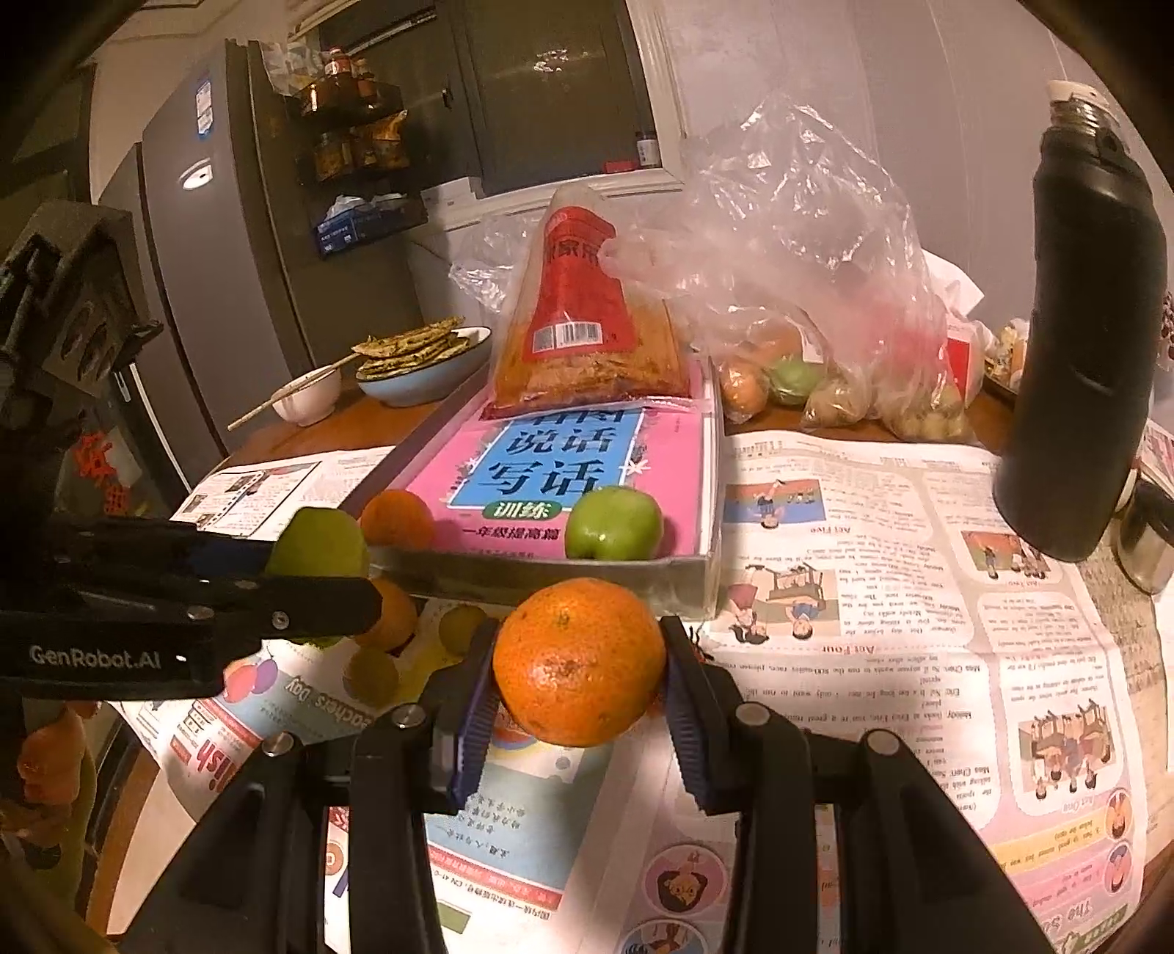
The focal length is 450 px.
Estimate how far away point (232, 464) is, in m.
0.498
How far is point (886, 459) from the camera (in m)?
0.272
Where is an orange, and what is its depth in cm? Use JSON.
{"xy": [580, 650], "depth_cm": 9.1}
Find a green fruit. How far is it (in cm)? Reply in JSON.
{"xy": [613, 521], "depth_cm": 19.6}
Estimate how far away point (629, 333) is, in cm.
35.6
